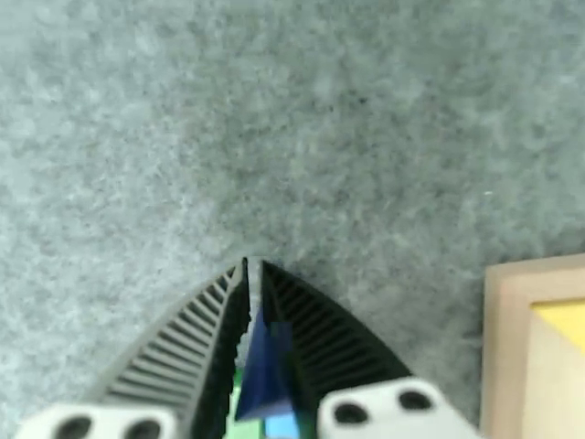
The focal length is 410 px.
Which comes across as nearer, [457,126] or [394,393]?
[394,393]

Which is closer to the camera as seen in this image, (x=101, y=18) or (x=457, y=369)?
(x=101, y=18)

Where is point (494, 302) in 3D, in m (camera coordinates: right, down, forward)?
(0.064, 0.027, 0.127)

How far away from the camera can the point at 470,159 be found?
0.385 ft

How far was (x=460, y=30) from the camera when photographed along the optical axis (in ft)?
0.350

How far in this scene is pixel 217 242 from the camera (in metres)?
0.126

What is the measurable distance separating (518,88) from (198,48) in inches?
3.36

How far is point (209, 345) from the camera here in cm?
9.0

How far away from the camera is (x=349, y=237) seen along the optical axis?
0.409 ft

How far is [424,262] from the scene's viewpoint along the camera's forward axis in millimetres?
127

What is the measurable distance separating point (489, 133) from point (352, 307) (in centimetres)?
6.5

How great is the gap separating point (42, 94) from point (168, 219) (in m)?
0.047

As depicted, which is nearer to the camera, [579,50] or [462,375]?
[579,50]

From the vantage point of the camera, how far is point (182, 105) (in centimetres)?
11.3

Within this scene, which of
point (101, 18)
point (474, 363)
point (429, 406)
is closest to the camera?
point (429, 406)

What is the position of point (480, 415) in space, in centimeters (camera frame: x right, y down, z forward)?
(6.8, 7.0, 14.5)

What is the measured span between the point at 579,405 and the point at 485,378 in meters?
0.032

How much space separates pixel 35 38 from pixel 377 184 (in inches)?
3.90

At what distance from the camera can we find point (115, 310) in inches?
5.18

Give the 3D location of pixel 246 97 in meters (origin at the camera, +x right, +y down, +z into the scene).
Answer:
(-0.010, -0.032, 0.112)

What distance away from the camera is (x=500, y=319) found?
0.126 metres

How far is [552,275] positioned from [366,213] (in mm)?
55

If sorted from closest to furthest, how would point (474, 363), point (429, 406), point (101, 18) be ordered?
point (429, 406) → point (101, 18) → point (474, 363)
